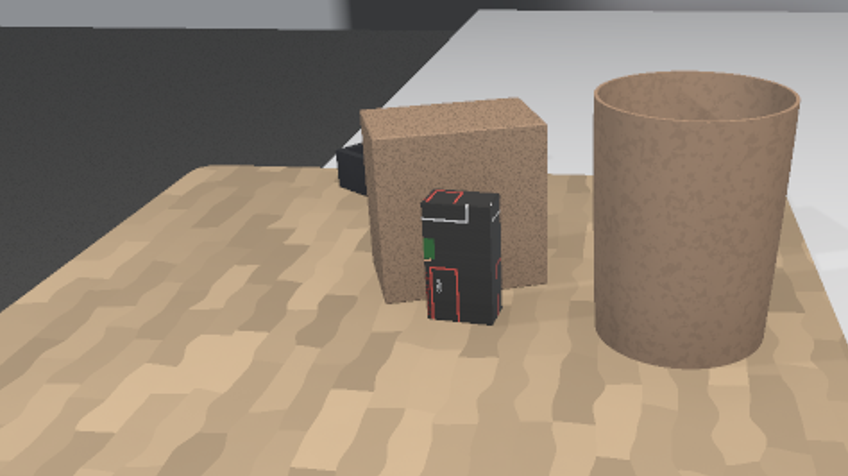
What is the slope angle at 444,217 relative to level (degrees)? 90°.
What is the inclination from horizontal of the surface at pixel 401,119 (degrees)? 0°.
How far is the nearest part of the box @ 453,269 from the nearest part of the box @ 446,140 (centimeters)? 0.5 cm.
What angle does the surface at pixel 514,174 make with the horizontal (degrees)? 90°.
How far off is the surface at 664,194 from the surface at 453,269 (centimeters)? 11.8 cm.
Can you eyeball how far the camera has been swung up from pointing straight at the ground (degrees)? 67°.
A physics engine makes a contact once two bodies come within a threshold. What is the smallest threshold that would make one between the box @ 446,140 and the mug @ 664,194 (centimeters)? 3.6 cm.
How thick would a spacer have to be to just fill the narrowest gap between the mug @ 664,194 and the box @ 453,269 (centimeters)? 4.6 cm.
